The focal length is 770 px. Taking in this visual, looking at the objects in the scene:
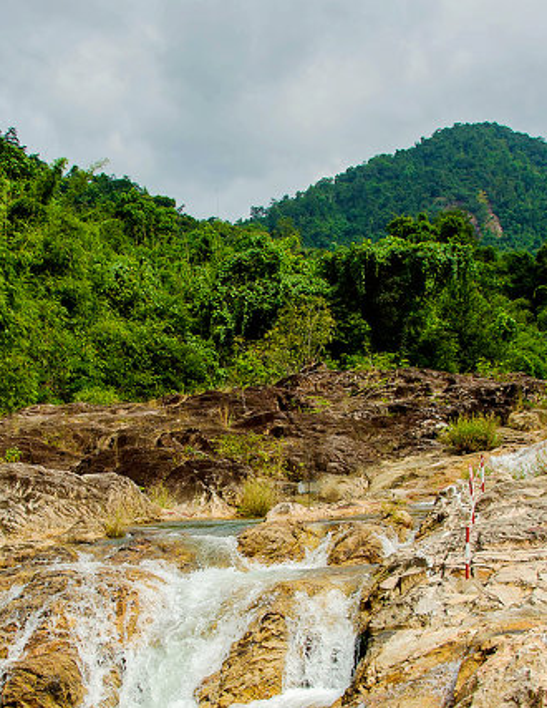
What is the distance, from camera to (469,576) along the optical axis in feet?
25.7

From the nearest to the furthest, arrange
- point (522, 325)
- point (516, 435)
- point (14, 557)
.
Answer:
point (14, 557)
point (516, 435)
point (522, 325)

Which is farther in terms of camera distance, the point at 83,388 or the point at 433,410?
the point at 83,388

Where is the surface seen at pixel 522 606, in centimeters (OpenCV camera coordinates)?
(229, 232, 720)

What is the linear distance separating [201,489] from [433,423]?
6.34 meters

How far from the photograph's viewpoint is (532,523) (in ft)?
28.9

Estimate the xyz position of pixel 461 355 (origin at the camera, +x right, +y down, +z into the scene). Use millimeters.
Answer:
(7063, 84, 29606)

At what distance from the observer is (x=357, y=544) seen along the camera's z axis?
9.89 meters

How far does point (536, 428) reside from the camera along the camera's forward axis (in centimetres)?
1705

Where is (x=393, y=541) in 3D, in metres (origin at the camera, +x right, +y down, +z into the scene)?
(1.57, 2.46, 10.20)

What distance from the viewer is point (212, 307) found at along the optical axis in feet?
99.7

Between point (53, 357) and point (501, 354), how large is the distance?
16735 mm

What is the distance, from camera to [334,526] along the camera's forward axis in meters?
11.3

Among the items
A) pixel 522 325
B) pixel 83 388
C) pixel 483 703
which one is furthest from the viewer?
pixel 522 325

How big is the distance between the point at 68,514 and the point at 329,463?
6104mm

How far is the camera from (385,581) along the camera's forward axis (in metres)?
8.28

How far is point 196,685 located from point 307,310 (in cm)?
2227

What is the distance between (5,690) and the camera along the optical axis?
7235mm

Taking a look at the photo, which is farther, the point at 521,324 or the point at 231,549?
the point at 521,324

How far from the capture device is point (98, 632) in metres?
7.98

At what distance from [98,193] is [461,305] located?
31136 mm

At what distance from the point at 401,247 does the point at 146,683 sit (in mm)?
25885

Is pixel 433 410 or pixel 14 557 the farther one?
pixel 433 410
